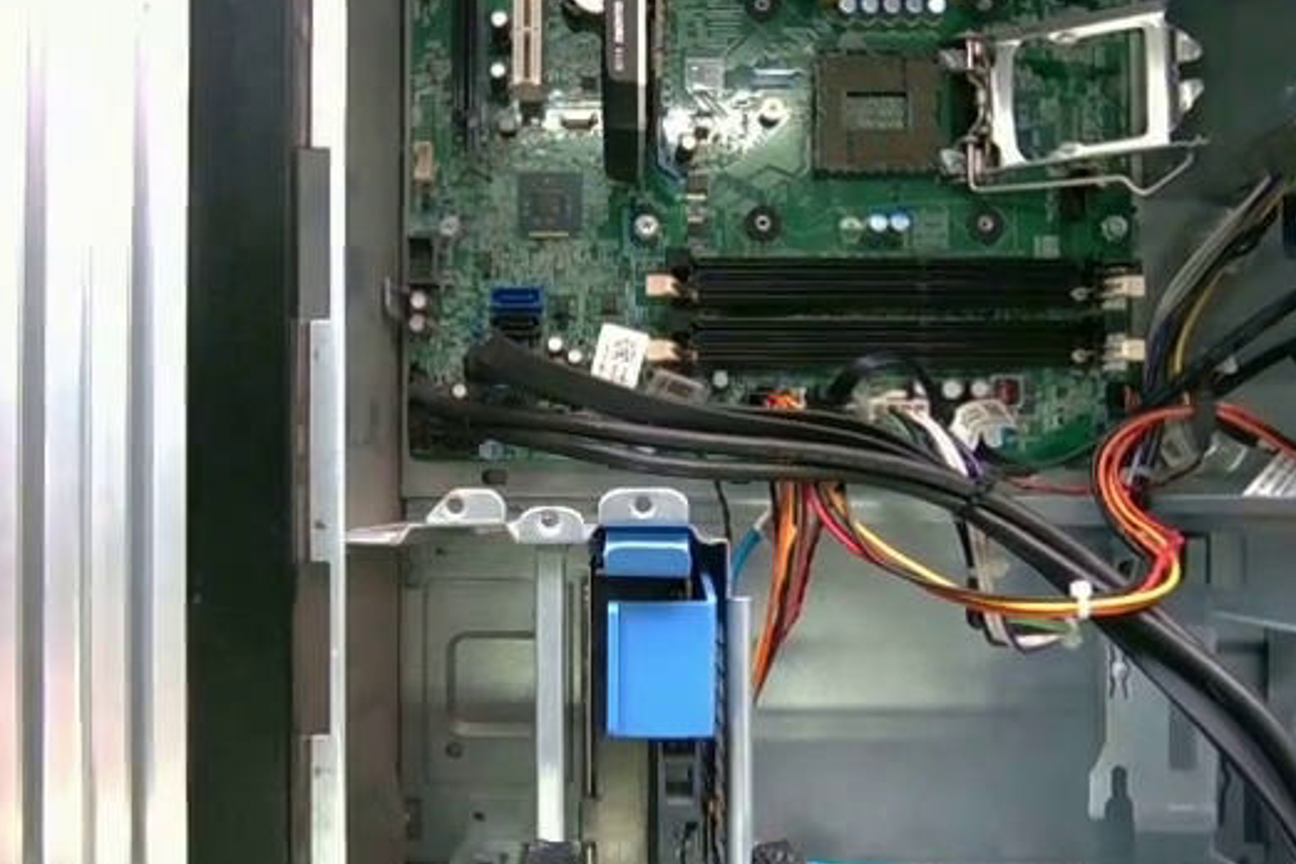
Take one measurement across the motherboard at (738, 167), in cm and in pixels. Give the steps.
True span ≈ 23.0 cm
Edge pixels: (408, 161), (1098, 175)
Span in pixels = √((1098 − 408)² + (175 − 161)²) = 690 px
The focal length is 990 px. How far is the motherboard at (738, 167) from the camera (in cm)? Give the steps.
Distance = focal length × true span ÷ span in pixels = 990 × 23.0 ÷ 690 = 33.0 cm
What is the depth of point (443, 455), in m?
0.335
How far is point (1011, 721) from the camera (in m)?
0.347
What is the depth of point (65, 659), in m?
0.349
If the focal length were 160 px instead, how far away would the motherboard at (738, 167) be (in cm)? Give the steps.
Distance = focal length × true span ÷ span in pixels = 160 × 23.0 ÷ 690 = 5.3 cm
